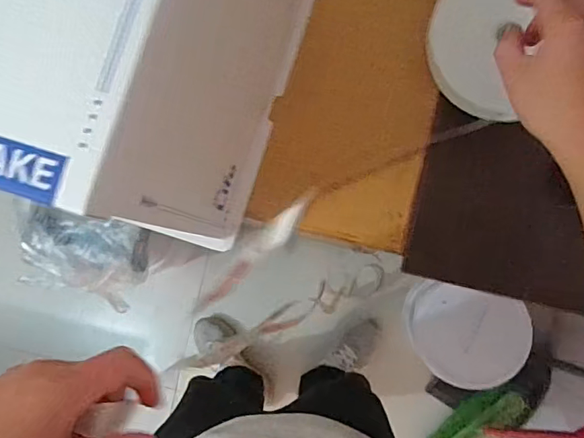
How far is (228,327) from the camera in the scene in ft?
4.30

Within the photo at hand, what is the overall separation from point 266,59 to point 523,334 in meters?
0.68

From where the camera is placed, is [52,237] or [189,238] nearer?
[189,238]

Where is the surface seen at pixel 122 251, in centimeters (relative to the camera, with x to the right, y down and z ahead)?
(-29.3, 5.8, 87.9)

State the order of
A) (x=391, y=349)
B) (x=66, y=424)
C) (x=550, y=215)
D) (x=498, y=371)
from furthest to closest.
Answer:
(x=391, y=349) > (x=498, y=371) > (x=550, y=215) > (x=66, y=424)

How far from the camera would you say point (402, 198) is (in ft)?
1.49

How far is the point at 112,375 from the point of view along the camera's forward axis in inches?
10.74

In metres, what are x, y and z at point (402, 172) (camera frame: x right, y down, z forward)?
(0.107, -0.044, 0.455)

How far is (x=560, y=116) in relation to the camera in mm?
312

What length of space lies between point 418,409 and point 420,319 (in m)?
0.42

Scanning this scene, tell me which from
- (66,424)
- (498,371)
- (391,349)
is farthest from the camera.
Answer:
(391,349)

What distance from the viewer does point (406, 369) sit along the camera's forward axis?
123.7 centimetres

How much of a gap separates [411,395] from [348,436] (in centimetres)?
86.9

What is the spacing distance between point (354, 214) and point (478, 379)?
0.57 meters

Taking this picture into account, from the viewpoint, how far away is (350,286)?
4.159ft

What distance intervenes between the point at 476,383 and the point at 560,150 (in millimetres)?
658

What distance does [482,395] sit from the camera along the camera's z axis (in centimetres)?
116.2

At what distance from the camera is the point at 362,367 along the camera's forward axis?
1.24 metres

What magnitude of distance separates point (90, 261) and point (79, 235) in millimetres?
60

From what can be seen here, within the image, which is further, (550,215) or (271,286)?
(271,286)

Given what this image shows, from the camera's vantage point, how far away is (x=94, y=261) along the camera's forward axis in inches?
34.90

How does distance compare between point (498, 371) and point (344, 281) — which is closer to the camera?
point (498, 371)

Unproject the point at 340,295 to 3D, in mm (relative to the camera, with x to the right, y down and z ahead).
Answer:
(134, 202, 1267)
